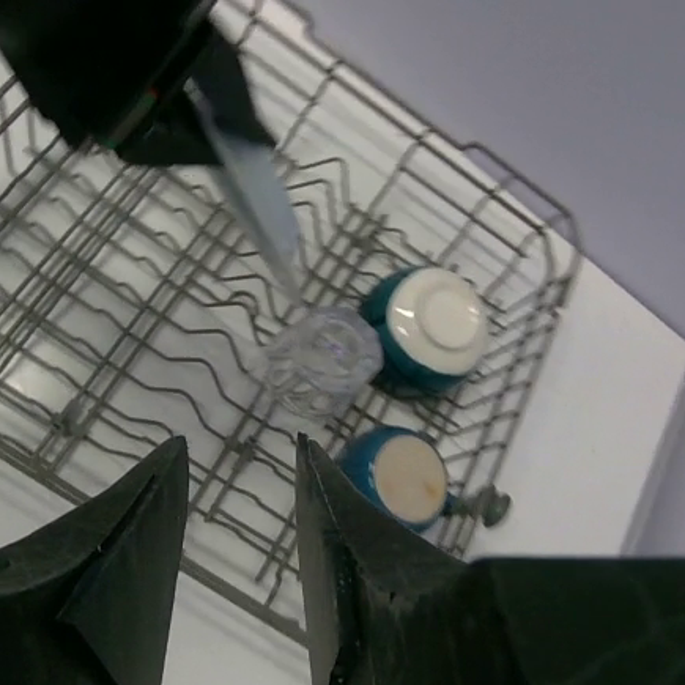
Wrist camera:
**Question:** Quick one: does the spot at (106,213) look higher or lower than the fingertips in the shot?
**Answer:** higher

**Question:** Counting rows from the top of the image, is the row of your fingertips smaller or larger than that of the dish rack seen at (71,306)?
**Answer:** larger

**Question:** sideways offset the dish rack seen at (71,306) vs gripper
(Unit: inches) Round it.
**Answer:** left: 6 inches

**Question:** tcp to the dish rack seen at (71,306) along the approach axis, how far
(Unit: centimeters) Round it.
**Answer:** ~27 centimeters

